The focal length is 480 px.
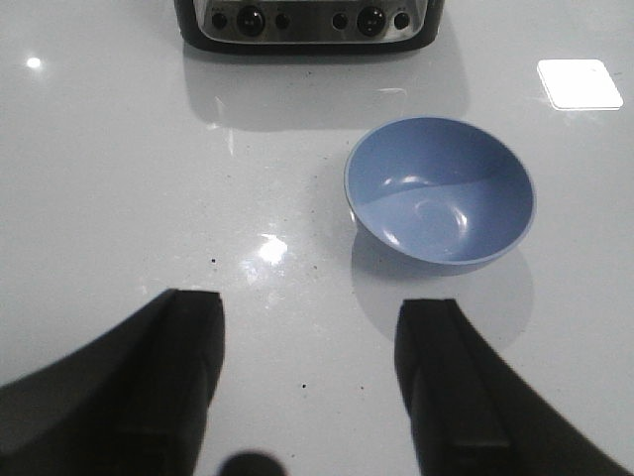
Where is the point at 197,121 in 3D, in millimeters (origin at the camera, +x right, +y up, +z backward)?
(-113, 88, -456)

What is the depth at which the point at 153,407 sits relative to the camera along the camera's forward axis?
0.081 m

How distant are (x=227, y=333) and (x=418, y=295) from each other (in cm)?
14.0

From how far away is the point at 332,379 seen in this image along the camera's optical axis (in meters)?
0.321

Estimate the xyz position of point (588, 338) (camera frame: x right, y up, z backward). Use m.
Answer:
(0.188, -0.085, -0.339)

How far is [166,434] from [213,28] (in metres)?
0.455

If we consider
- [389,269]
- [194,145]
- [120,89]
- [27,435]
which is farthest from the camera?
[120,89]

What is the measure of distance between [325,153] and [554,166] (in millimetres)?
202

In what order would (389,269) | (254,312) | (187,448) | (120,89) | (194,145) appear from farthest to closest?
(120,89) > (194,145) > (389,269) > (254,312) > (187,448)

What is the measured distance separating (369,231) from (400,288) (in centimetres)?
6.2

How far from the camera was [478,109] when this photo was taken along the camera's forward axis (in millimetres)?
472

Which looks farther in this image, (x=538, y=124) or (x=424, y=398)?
(x=538, y=124)

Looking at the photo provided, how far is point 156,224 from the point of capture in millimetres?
389

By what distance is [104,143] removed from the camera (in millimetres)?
438

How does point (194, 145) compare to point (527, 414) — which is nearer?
point (527, 414)

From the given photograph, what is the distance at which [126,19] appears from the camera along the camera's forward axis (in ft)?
1.795

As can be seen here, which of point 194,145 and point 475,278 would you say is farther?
point 194,145

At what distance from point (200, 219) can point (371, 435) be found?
205 mm

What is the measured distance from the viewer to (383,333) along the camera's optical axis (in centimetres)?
33.9

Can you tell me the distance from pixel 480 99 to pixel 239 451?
37.8 centimetres

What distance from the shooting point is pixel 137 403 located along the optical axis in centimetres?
8.2

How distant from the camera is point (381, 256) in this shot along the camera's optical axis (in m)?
0.345

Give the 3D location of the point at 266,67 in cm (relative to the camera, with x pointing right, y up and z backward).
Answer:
(-5.3, 15.3, -50.3)
